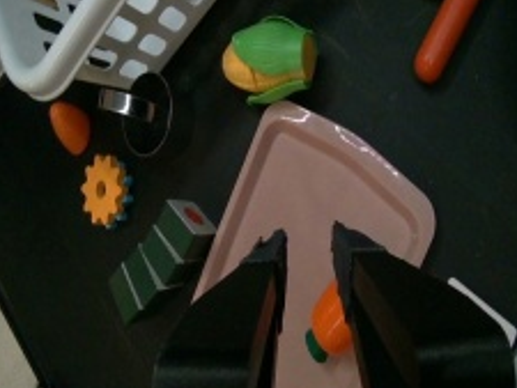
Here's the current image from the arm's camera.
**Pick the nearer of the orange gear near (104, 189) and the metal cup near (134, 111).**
The metal cup.

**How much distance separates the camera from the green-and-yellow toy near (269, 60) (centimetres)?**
27.7 centimetres.

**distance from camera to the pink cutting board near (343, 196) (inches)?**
11.3 inches.

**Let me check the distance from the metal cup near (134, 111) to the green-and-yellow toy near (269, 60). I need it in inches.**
4.6 inches.

